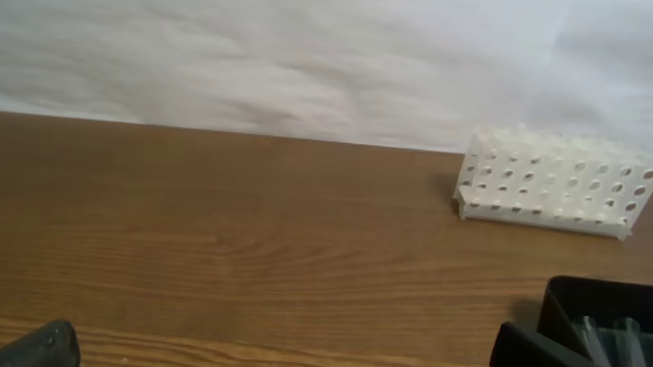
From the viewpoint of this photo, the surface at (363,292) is 36.3 centimeters away.
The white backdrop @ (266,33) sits 55.3 centimeters from the camera.
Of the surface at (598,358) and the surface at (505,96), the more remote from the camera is the surface at (505,96).
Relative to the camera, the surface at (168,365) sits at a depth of 27.5 centimeters.
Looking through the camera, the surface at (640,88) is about 60.9 centimeters away.
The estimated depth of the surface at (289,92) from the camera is 59.3 centimeters.
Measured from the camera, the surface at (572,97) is 61.3 centimeters away.
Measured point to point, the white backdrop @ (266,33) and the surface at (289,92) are 8.4 centimeters apart.
